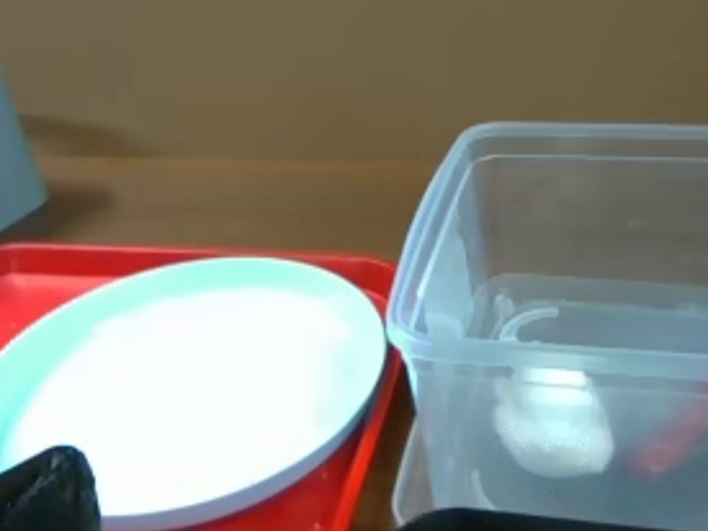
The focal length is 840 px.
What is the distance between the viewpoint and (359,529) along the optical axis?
33.1 centimetres

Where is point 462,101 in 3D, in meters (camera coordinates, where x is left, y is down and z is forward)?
(-0.078, -0.118, 0.592)

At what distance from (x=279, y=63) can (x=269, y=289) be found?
0.21 m

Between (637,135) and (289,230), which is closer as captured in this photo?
(637,135)

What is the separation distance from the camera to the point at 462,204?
0.37 meters

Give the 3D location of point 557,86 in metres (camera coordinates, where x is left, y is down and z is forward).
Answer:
(-0.143, -0.125, 0.566)

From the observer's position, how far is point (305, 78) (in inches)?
24.24

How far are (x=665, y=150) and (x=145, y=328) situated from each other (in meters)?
0.28

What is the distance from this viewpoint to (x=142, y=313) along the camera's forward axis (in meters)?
0.47

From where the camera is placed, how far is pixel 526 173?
39.9cm

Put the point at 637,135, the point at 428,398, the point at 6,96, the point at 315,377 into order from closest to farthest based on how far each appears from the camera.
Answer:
the point at 428,398, the point at 637,135, the point at 315,377, the point at 6,96

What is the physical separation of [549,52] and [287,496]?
349 millimetres

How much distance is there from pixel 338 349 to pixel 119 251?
17.0 cm

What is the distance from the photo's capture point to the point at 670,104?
54.9cm

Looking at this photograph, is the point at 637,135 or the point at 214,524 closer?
the point at 214,524

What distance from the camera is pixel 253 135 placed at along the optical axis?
653 mm

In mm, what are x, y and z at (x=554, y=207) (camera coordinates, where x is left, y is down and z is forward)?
(-101, -29, 410)

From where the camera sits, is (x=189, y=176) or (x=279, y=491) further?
(x=189, y=176)

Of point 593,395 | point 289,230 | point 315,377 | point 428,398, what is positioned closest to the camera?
point 593,395

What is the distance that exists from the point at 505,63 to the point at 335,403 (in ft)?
0.96

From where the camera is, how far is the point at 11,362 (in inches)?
17.14

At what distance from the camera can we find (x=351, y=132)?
2.063ft

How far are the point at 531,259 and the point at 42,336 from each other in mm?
249
